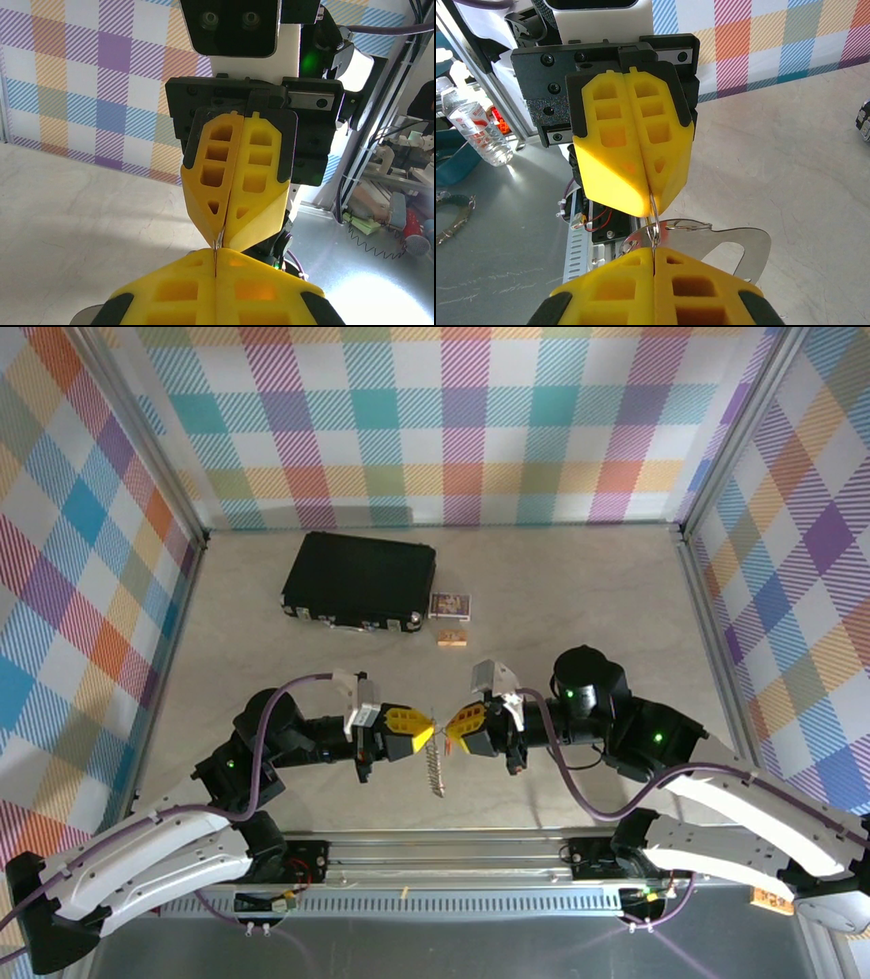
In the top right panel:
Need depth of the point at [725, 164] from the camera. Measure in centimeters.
53.5 centimeters
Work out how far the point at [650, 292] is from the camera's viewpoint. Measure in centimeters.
6.4 centimeters
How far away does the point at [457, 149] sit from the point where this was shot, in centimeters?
77.7 centimeters
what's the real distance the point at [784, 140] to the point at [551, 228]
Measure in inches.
19.6 inches
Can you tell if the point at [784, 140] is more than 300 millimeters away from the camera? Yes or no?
Yes
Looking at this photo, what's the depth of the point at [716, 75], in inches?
28.4 inches
